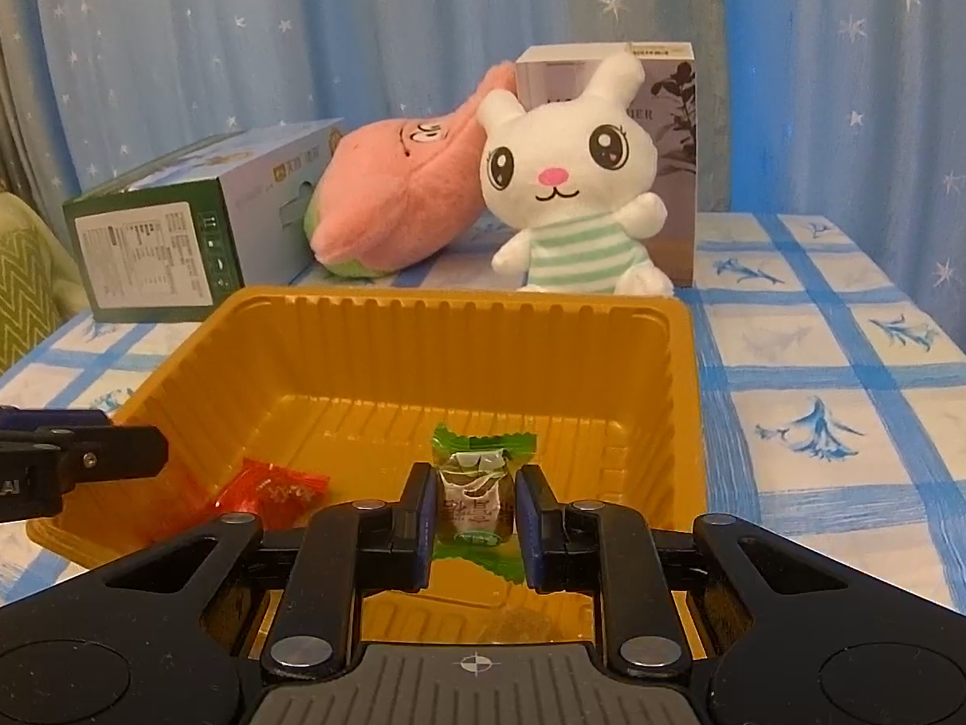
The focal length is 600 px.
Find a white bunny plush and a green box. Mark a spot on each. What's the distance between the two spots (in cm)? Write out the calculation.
White bunny plush: pixel (567, 171), depth ≈ 36.3 cm
Green box: pixel (208, 218), depth ≈ 43.9 cm
Difference in the image plane ≈ 27.2 cm
Depth difference = 43.9 - 36.3 = 7.6 cm
Total distance = sqrt(difference in the image plane^2 + depth difference^2) = sqrt(27.2^2 + 7.6^2) = 28.2 cm
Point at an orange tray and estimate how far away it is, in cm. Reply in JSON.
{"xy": [337, 384], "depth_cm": 36.0}
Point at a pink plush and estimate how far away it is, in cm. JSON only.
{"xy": [398, 189], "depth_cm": 47.1}
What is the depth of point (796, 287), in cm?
43.8
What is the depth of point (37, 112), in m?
1.012
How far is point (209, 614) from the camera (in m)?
0.063
